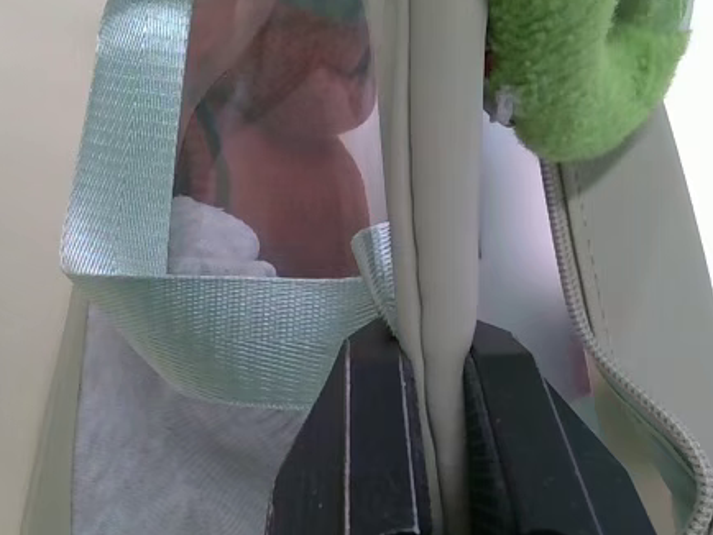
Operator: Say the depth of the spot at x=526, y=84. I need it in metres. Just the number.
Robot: 0.094
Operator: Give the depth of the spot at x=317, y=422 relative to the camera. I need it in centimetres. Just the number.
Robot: 6.6
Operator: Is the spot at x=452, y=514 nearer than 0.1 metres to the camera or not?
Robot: Yes
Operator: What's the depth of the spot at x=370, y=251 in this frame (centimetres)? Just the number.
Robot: 8.8
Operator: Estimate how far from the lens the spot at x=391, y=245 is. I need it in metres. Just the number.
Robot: 0.078
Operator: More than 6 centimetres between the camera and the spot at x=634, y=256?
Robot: Yes
